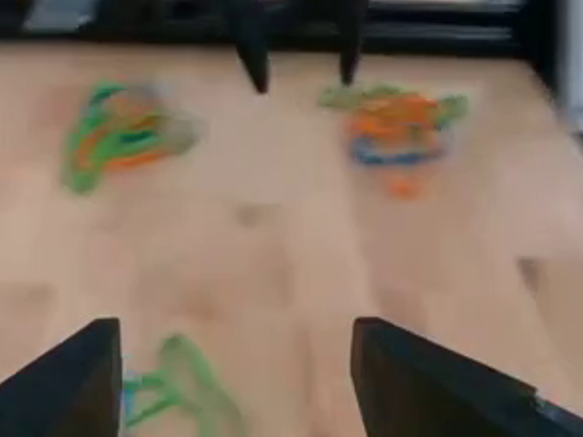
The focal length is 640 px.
Input: Estimate the real-world distance between the surface at (227, 339) and the surface at (215, 91).
Output: 9.8 in
Input: Estimate the real-world distance between the surface at (44, 361) and the surface at (459, 211).
Output: 15.6 in
Input: Estimate the real-world distance between the surface at (554, 300) and the surface at (582, 410).
Output: 2.9 in
Input: Work out whether the surface at (410, 373) or the surface at (215, 91) is the more distant one.
Output: the surface at (215, 91)
Input: 40 in — is the surface at (459, 211) closer than that to the camera?
Output: yes
Input: As seen in the photo, which lies farther from the camera: the surface at (44, 361) or the surface at (554, 300)?
Output: the surface at (554, 300)
